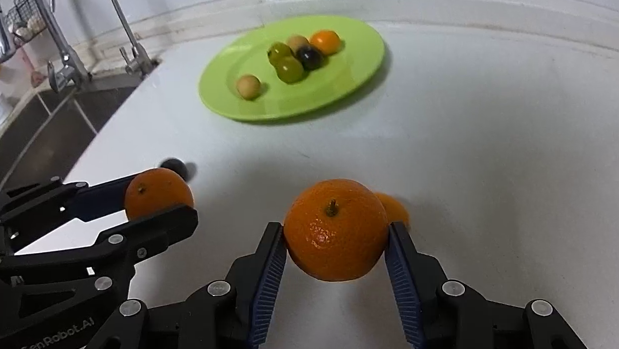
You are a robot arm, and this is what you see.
Is it true that the curved faucet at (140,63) is anywhere but the right half of the image?
yes
If the two were slid sideways, each keeping its distance from the camera, until they overlapped in the picture, which of the curved faucet or the orange fruit at (335,226) would be partly hidden?
the curved faucet
If the orange fruit at (335,226) and the curved faucet traded places in a tray, with the orange fruit at (335,226) moving to where the curved faucet is, which way in the image would the orange fruit at (335,226) move, left or right?
left
Treating the picture as a map oriented with north at the top, which is further south: the orange fruit at (335,226) or the curved faucet?
the orange fruit
Starting a slow upward pan at the bottom of the picture, which would a viewer see before the other: the curved faucet or the orange fruit at (335,226)?
the orange fruit
Would `dist(the orange fruit at (335,226)) < dist(the curved faucet)` evaluate to true, with dist measured from the camera?
yes
